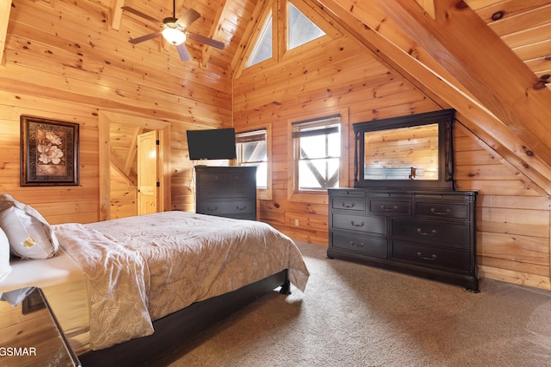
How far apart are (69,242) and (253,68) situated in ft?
14.6

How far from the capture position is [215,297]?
5.76 feet

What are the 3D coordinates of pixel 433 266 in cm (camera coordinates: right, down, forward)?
(165, 87, 267)

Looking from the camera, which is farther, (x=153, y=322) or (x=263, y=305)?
(x=263, y=305)

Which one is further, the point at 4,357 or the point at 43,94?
the point at 43,94

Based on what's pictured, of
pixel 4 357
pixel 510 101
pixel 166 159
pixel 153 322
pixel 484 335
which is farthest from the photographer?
pixel 166 159

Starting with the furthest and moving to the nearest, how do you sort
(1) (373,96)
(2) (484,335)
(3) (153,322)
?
1. (1) (373,96)
2. (2) (484,335)
3. (3) (153,322)

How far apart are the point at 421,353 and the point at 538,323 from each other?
110cm

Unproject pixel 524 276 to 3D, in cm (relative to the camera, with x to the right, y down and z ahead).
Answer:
(254, 95, 260)

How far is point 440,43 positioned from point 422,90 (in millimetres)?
2216

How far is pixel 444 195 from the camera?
102 inches

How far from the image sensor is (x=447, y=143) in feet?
9.58

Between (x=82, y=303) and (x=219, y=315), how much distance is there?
869 millimetres

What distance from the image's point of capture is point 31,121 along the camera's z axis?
318cm

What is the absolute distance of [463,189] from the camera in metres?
2.94

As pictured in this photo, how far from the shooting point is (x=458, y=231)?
254cm

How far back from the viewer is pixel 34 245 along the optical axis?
1.40 m

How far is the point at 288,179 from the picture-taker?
4.50 metres

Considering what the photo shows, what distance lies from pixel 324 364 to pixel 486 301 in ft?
5.71

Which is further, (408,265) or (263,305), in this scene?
(408,265)

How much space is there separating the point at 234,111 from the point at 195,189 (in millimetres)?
1979

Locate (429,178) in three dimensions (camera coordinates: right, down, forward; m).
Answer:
(1.83, -0.06, 3.03)

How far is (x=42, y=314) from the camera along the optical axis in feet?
3.09
